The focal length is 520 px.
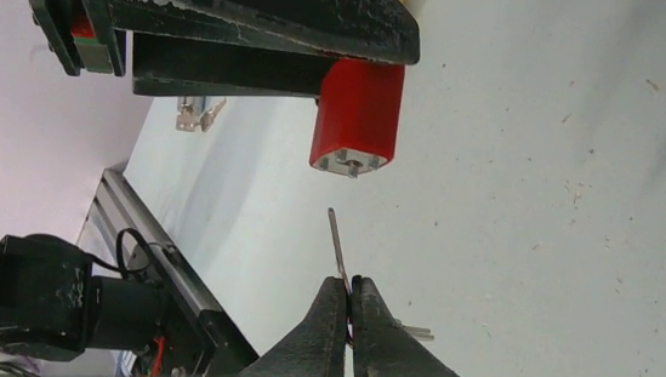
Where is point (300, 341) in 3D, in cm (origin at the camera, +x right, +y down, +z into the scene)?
(-0.6, 2.8, 9.5)

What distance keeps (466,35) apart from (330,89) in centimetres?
17.7

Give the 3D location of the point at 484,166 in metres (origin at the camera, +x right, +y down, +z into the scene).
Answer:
(0.079, -0.011, 0.269)

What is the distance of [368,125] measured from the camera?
0.147 m

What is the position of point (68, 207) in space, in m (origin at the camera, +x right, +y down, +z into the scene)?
(-0.354, 0.027, 0.710)

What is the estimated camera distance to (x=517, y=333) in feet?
0.754

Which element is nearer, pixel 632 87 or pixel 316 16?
pixel 316 16

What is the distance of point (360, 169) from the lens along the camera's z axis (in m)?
0.157

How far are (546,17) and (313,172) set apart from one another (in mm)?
180

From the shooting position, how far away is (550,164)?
9.52 inches

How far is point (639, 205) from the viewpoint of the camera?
0.207 m

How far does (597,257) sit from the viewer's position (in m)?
0.214

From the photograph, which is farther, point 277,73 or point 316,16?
point 277,73

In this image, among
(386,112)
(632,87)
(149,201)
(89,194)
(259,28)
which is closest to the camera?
(259,28)

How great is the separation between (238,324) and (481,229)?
0.216m

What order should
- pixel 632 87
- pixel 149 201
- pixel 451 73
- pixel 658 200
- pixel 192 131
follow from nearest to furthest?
pixel 658 200, pixel 632 87, pixel 451 73, pixel 192 131, pixel 149 201

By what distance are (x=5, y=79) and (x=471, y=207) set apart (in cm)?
58.3

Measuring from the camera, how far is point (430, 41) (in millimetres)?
325

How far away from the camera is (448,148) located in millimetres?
290

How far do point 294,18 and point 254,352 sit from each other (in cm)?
30.0

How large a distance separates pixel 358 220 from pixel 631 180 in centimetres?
16.0

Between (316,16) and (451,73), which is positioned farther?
(451,73)

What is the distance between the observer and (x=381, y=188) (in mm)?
321
